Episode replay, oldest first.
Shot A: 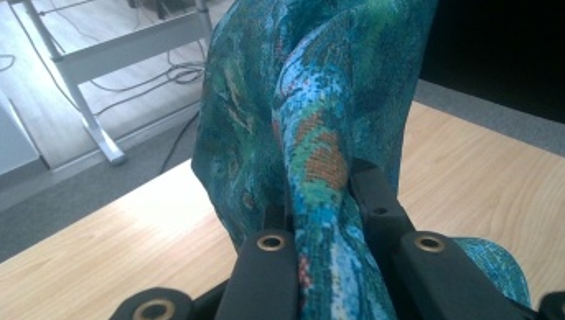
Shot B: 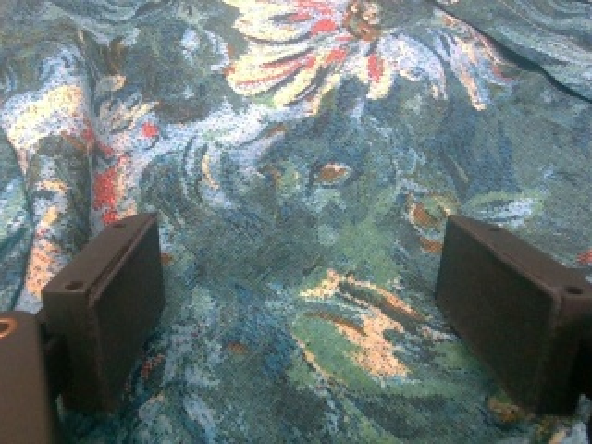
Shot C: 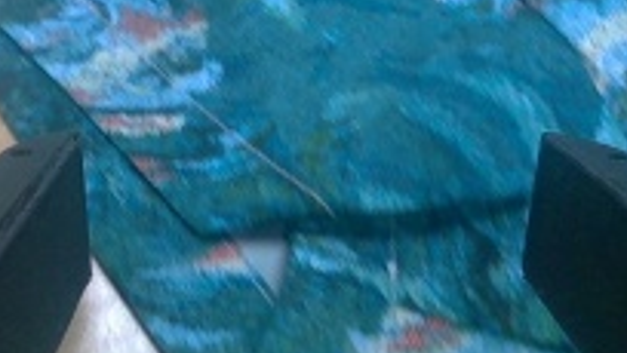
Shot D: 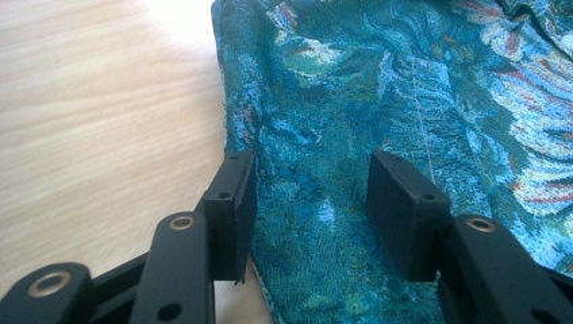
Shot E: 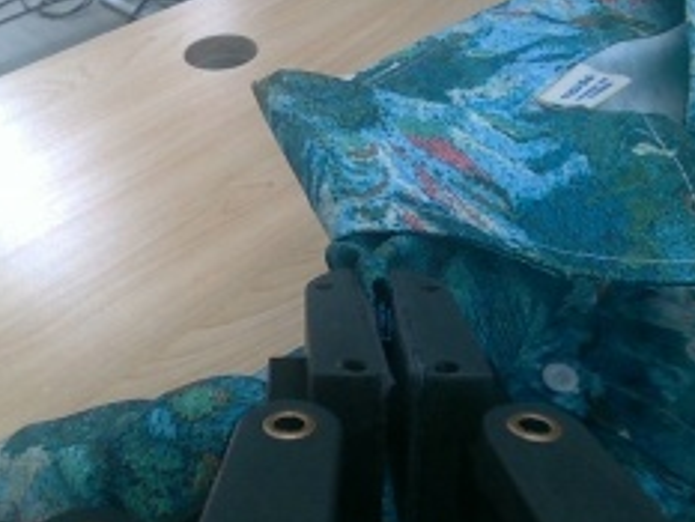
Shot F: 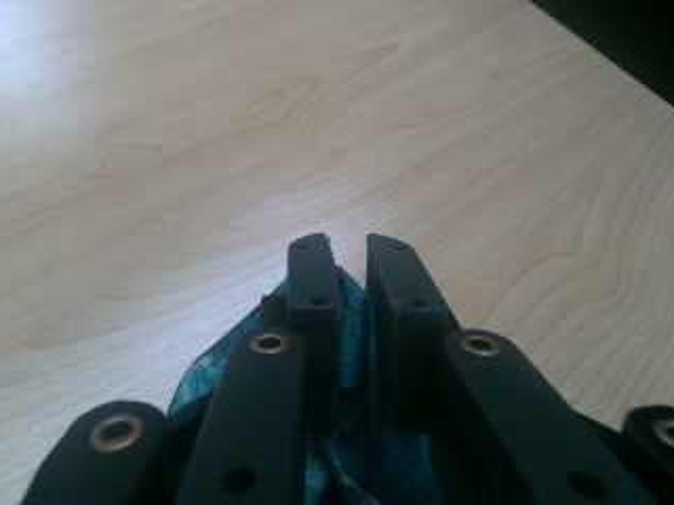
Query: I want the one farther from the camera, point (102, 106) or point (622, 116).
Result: point (622, 116)
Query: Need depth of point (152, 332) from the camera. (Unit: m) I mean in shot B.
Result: 0.10
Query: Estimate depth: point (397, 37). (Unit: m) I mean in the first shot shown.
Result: 0.11
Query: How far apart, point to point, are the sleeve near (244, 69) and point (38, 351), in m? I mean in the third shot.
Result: 0.08
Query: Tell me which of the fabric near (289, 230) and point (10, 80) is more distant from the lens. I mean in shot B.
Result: point (10, 80)
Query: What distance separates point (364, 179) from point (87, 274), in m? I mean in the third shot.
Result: 0.05
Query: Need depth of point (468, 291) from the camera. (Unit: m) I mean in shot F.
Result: 0.21
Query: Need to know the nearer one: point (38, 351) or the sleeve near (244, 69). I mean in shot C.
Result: point (38, 351)
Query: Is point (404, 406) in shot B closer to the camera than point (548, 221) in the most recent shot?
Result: yes
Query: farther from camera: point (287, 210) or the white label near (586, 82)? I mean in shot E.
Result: point (287, 210)
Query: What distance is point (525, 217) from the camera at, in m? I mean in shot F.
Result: 0.24
